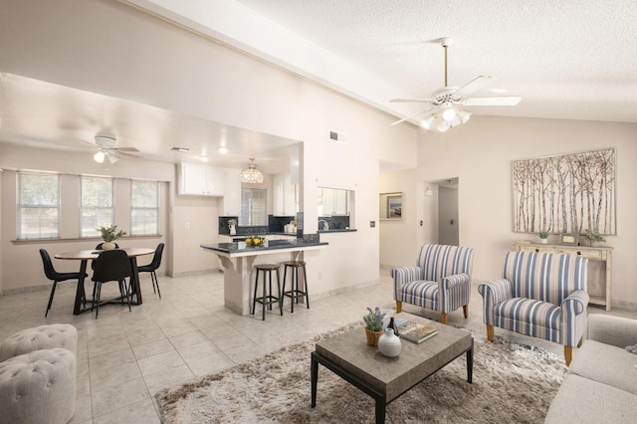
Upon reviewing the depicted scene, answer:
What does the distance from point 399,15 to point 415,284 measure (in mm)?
3032

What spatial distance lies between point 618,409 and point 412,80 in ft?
13.5

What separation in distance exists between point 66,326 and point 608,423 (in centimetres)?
355

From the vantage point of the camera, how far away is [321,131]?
15.4 feet

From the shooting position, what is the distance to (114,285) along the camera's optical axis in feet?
18.6

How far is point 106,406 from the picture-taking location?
2.11 meters

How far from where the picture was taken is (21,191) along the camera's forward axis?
17.0 ft

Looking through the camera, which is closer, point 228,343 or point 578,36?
point 578,36

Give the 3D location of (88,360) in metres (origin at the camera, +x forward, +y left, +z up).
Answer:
(2.76, 2.17, -1.40)

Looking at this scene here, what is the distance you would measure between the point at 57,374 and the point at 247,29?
331 cm

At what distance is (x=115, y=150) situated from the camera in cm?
446

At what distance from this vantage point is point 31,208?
207 inches

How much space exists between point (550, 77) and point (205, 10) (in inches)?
142

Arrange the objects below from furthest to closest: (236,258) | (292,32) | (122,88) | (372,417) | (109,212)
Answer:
(109,212), (236,258), (292,32), (122,88), (372,417)

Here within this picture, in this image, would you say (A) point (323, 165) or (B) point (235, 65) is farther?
(A) point (323, 165)

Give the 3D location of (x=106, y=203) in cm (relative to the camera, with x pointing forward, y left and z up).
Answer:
(595, 432, 17)

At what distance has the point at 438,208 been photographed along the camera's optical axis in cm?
744

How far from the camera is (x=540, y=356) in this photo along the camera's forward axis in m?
2.75

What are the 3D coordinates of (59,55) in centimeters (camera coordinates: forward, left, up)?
(254, 225, 136)

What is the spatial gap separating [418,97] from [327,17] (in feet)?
8.79

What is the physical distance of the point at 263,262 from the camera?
4328mm

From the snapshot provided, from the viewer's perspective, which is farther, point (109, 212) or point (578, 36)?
point (109, 212)

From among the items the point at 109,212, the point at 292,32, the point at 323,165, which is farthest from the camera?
the point at 109,212
